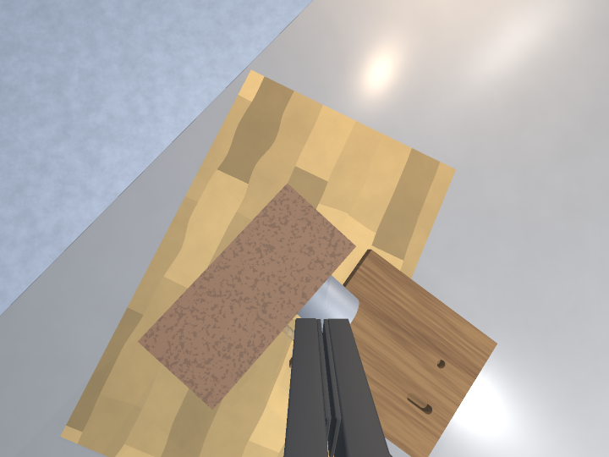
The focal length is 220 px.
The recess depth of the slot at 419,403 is 0.011 metres.
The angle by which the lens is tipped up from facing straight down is 5°.
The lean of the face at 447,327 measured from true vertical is 90°.
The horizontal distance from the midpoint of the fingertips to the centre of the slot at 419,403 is 0.225 metres.
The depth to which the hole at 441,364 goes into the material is 0.009 metres.
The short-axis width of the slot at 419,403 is 0.011 metres.
